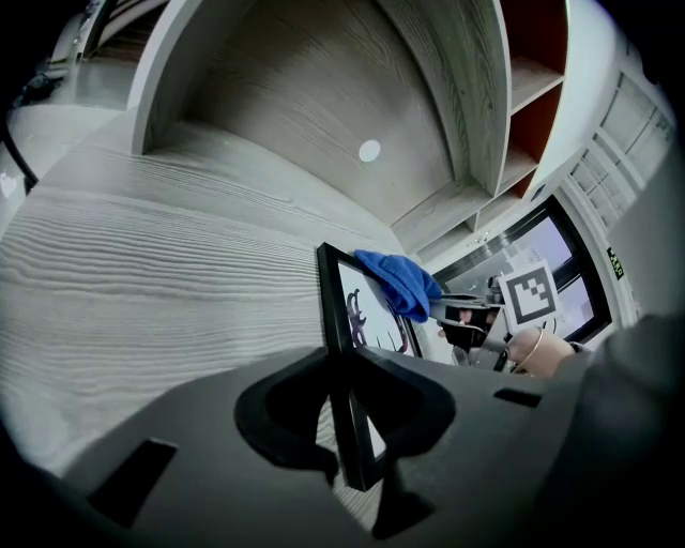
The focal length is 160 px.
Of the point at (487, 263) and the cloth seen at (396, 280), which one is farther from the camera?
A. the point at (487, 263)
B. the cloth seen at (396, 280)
A. the point at (487, 263)
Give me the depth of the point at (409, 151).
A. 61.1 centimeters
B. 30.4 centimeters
B. 30.4 centimeters
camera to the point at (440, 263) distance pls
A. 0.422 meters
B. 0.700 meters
B. 0.700 meters
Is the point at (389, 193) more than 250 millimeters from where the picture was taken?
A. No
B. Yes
B. Yes
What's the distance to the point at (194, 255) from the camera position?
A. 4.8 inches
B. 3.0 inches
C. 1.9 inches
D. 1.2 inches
B. 3.0 inches
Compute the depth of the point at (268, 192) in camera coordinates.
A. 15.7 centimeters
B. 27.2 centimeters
A. 15.7 centimeters
